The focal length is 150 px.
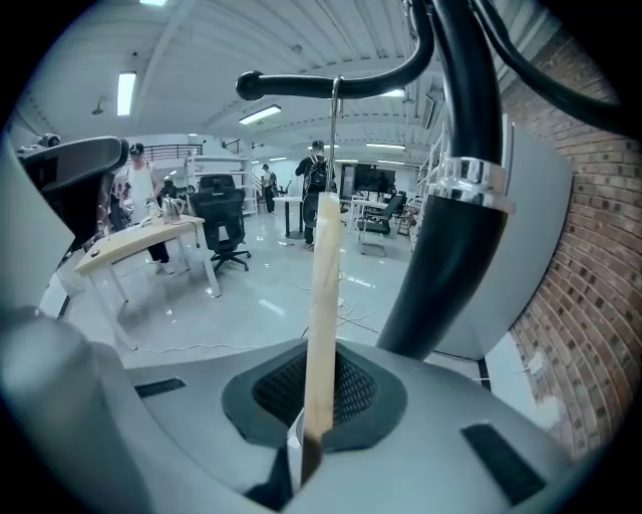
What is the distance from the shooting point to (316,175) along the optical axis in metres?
1.884

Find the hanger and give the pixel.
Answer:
(324, 290)

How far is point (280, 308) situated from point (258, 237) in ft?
6.247

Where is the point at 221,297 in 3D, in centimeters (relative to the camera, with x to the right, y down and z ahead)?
(-96.7, 37.8, 128.4)

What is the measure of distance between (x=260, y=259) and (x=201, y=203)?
110.1cm

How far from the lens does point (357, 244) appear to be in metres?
2.858

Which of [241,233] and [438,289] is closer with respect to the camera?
[438,289]

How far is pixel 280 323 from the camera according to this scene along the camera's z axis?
3.711ft

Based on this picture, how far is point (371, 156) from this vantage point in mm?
4618

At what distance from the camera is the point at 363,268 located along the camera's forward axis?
2.051m

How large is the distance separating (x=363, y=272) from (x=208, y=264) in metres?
1.738

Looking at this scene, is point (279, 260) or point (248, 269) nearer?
point (248, 269)

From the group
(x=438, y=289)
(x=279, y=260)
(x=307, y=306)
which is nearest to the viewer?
(x=438, y=289)

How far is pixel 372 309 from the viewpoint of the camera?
1.356 meters

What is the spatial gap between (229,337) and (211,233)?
97.0cm

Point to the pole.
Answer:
(450, 250)

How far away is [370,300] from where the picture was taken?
1471mm

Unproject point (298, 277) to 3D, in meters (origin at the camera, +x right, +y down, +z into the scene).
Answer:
(-0.265, 0.220, 1.723)

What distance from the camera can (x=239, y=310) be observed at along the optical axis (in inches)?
46.83
